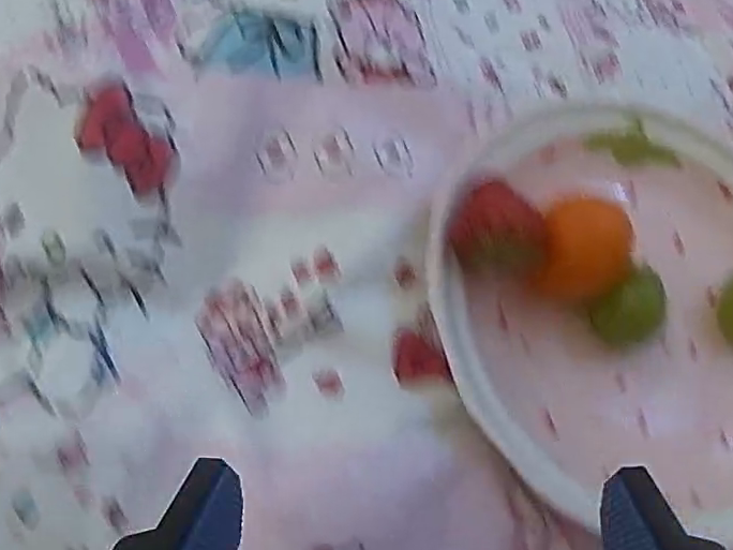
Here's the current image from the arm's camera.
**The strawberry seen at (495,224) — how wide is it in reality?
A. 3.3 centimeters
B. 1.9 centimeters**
A.

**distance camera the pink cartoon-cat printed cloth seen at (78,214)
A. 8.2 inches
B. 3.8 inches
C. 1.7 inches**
A.

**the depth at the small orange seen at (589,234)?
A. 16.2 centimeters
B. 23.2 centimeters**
B.

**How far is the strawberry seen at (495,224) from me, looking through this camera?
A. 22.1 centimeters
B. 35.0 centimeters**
A.

